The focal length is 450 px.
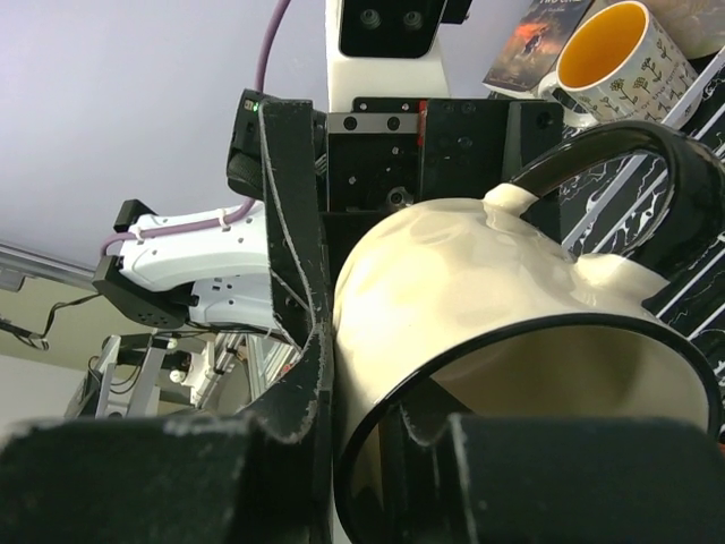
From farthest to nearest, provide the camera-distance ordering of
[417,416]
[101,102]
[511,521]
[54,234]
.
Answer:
[54,234], [101,102], [417,416], [511,521]

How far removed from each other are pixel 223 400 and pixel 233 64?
1075 mm

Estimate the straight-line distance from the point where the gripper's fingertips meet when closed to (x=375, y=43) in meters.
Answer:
0.131

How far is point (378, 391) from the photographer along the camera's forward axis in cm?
8.8

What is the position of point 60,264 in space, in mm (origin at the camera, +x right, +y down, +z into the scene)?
(-500, -20, 717)

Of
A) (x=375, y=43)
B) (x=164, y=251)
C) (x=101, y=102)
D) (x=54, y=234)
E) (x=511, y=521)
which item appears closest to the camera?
(x=511, y=521)

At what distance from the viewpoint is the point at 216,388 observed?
1474 millimetres

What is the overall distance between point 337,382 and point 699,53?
1.755 ft

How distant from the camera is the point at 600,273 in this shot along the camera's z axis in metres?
0.092

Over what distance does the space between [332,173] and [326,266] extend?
59 mm

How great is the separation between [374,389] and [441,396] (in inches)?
0.53

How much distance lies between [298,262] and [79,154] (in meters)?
0.643

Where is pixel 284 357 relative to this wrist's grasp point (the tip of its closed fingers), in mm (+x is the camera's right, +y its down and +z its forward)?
(-195, 174, 917)

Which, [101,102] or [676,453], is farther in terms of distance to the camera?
[101,102]

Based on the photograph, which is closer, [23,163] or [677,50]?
[677,50]

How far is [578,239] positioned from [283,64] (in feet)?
1.571

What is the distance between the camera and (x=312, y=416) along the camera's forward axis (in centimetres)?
7.3

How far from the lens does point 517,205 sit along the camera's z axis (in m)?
0.126

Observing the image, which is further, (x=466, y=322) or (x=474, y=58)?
(x=474, y=58)

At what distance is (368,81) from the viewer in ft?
0.674

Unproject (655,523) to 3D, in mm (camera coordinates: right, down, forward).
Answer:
(19, 16, 29)

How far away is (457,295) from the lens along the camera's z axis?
9.2 centimetres

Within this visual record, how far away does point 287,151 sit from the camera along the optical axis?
0.178 meters

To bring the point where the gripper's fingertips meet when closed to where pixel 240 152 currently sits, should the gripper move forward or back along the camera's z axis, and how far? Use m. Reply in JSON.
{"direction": "forward", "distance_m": 0.110}

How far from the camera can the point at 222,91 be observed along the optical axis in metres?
0.652

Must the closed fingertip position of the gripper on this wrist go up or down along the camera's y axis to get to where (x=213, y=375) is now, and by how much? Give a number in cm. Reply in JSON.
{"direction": "down", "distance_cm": 30.3}

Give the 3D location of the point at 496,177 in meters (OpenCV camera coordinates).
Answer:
(0.061, -0.047, 0.208)
